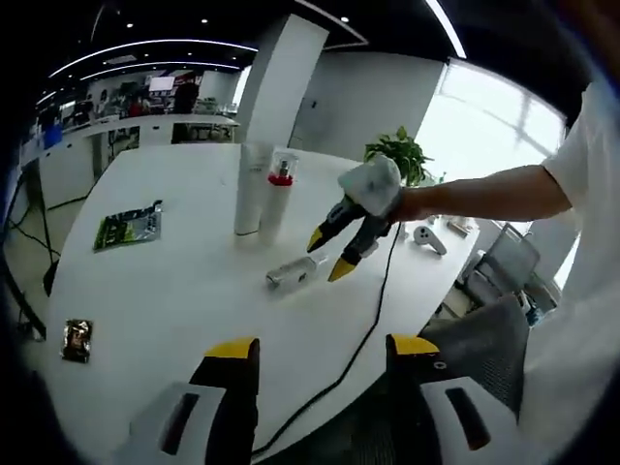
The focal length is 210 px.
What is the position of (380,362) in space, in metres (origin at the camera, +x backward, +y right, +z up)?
(-0.241, 0.083, -0.162)

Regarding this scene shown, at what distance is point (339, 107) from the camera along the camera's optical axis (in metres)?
2.68

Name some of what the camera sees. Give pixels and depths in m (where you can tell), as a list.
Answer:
- small dark packet (77,336)
- green packet (128,226)
- white controller (429,237): 0.588 m
- black cable (375,324)
- plant (401,156): 0.958 m

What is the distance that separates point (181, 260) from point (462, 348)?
432 mm

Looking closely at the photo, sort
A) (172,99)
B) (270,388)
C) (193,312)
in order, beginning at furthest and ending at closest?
1. (172,99)
2. (193,312)
3. (270,388)

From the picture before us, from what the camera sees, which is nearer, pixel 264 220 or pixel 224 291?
pixel 224 291

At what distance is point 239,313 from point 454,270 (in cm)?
62.2

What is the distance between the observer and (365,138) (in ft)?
8.40

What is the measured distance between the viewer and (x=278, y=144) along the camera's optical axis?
2750 millimetres

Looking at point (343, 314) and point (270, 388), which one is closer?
point (270, 388)

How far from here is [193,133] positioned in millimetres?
2876

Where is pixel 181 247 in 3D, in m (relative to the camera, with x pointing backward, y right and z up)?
(-0.291, -0.235, -0.003)

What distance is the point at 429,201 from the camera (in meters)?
0.29

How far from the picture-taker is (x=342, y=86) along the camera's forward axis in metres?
2.54

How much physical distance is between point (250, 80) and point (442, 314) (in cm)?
354.4

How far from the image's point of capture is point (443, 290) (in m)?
0.44

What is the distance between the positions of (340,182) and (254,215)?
5.64 inches

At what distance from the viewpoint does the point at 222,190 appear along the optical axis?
1.602 feet
